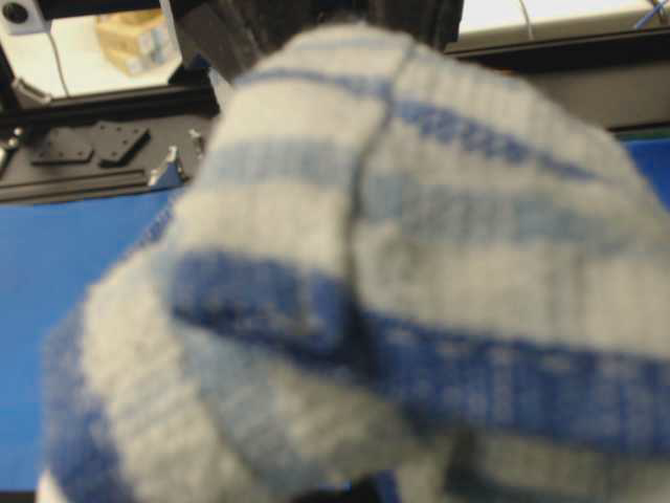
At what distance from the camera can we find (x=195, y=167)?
59.7cm

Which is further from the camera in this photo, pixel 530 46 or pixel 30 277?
pixel 530 46

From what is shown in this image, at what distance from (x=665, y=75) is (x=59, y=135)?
0.605 meters

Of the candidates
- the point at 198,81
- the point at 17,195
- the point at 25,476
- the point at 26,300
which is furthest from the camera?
the point at 198,81

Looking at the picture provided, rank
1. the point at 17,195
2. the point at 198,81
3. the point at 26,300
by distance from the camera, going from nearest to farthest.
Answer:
the point at 26,300 < the point at 17,195 < the point at 198,81

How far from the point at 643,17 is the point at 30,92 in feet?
2.264

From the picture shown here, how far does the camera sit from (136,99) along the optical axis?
0.695 metres

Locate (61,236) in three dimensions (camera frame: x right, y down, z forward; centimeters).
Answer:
(-21.6, -2.1, 54.5)

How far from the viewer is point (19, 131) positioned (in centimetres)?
68.7

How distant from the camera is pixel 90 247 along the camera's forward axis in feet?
1.745

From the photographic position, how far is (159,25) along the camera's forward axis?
2472mm

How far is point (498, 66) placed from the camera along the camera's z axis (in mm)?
712

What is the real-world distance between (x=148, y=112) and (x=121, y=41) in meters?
1.857

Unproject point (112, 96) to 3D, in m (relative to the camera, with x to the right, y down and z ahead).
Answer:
(-0.224, -0.169, 0.697)

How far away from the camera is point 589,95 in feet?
2.157

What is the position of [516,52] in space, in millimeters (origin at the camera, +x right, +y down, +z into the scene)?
(194, -219, 710)

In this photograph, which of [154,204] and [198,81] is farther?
[198,81]

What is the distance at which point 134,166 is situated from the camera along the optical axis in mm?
621

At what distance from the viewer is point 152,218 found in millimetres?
555

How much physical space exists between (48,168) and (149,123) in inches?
4.21

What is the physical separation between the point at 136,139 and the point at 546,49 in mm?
429

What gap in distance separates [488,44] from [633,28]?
15.6 centimetres

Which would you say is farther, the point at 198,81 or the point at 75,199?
the point at 198,81
